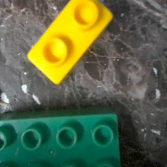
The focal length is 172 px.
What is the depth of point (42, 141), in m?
0.081
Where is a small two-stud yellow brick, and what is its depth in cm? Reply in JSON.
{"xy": [69, 36], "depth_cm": 6.3}
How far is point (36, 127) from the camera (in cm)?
8.0
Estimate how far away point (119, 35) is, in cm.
10.0
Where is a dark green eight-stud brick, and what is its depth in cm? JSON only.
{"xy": [54, 149], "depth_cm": 8.1}
